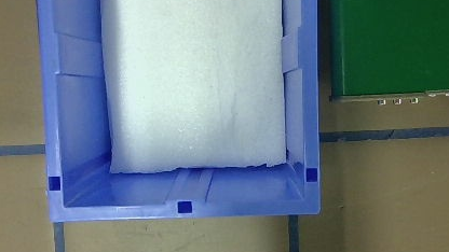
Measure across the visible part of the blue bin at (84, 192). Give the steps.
True size: about 20.1 cm
Opposite edges: (40, 42), (316, 34)
Apparent size = sqrt((316 - 40)^2 + (42 - 34)^2) = 276 px
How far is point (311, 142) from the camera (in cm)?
37.4
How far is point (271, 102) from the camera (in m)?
0.475
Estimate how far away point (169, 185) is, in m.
0.428
